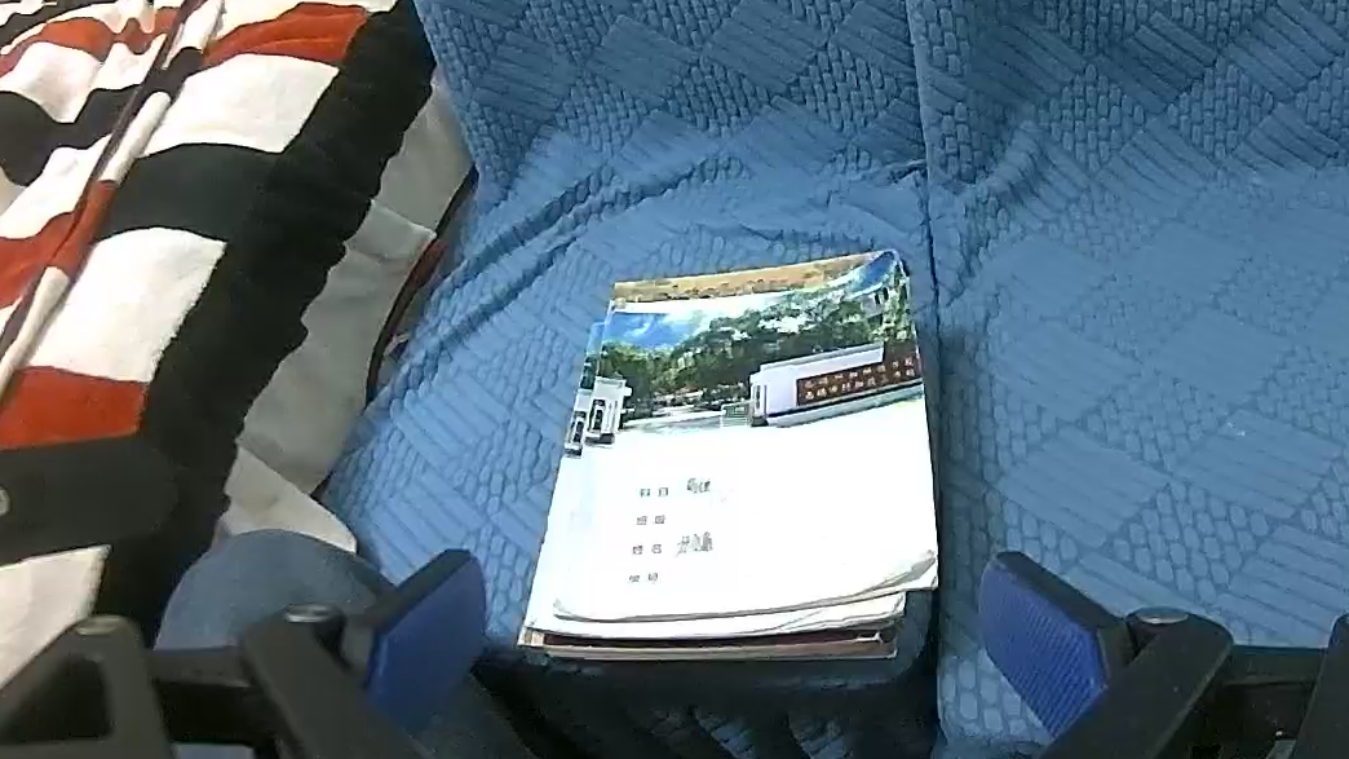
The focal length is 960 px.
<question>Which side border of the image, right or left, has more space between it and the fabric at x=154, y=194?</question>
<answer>Right</answer>
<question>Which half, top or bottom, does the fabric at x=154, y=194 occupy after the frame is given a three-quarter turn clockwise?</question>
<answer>Bottom</answer>
